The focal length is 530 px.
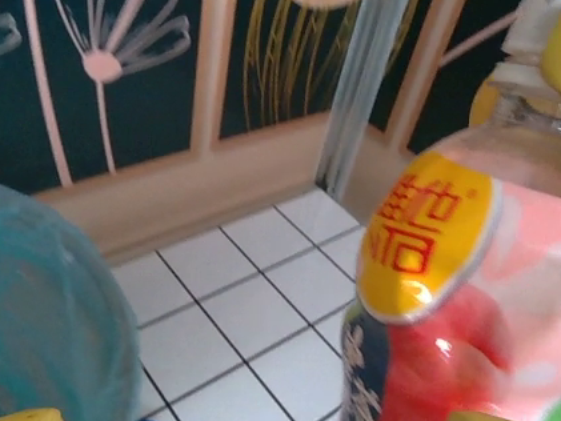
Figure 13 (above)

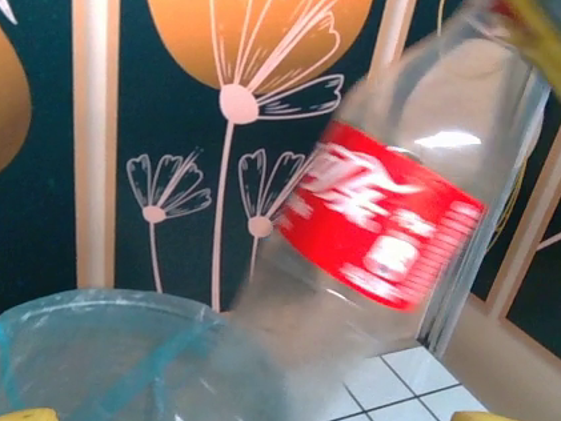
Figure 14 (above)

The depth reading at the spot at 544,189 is 79.8 cm.
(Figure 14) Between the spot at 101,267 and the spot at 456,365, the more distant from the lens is the spot at 456,365.
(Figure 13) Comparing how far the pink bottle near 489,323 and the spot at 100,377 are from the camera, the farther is the spot at 100,377.
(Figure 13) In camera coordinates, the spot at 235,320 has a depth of 62.1 cm.
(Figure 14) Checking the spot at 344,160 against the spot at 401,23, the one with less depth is the spot at 344,160.
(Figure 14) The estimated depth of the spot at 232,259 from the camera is 70.1 cm.
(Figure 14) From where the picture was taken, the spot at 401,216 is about 17.2 cm away.
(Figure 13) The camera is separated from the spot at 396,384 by 12.4 cm.
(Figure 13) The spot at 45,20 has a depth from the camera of 46.4 cm.
